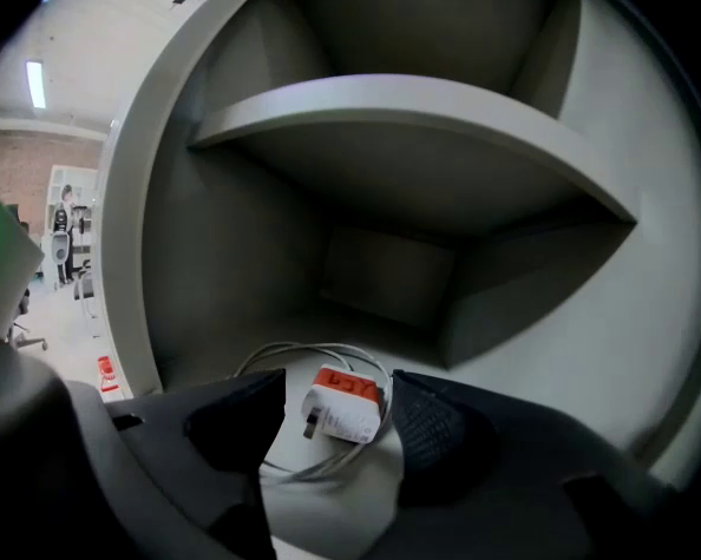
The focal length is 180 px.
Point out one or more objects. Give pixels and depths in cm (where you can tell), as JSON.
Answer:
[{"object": "shelf", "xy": [412, 107]}, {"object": "white charger", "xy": [347, 409], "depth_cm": 10.4}]

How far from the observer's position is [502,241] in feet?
0.610

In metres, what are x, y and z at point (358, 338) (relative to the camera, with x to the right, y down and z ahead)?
(0.013, 0.096, 0.282)

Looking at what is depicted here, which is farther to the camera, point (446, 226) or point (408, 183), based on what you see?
point (446, 226)

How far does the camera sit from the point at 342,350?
0.766 ft

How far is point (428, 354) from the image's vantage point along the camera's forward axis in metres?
0.282

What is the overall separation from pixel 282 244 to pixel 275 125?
18.6cm

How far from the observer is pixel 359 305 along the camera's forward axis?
432 mm

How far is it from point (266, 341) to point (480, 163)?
0.864 ft

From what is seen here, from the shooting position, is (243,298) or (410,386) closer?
(410,386)

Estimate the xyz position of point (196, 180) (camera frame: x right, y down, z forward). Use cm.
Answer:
(-12.5, -8.2, 10.6)

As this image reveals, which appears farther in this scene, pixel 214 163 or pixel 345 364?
pixel 345 364

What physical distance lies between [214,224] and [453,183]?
0.207 metres

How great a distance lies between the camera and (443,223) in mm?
246

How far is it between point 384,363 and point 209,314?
21.9 cm

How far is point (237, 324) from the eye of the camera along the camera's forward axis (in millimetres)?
189

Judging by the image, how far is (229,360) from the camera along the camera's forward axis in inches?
5.88

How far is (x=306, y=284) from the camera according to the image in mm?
360
